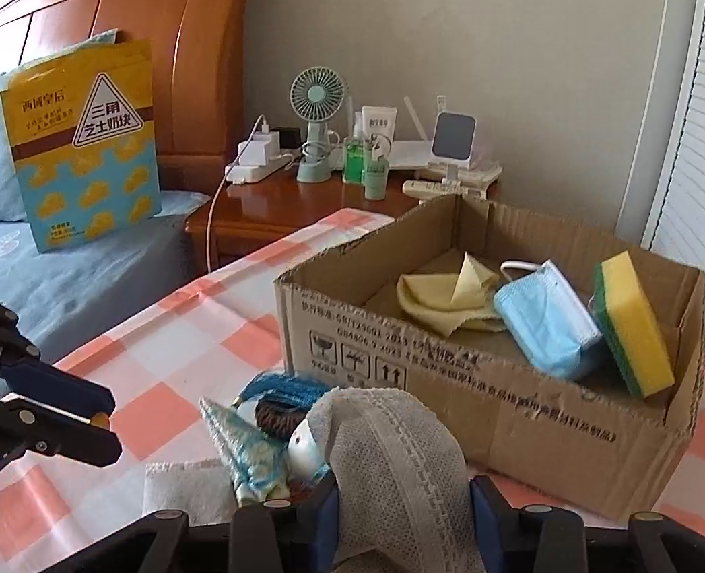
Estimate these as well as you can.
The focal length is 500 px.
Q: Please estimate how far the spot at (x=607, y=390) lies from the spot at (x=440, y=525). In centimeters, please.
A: Roughly 25.1 cm
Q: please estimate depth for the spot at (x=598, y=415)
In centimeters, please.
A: Roughly 21.0 cm
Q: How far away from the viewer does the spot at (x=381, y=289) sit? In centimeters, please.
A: Roughly 41.7 cm
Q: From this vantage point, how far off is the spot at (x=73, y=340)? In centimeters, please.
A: Roughly 59.2 cm
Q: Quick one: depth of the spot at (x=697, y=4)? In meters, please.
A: Roughly 0.678 m
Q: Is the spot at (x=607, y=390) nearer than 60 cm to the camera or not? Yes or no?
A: Yes
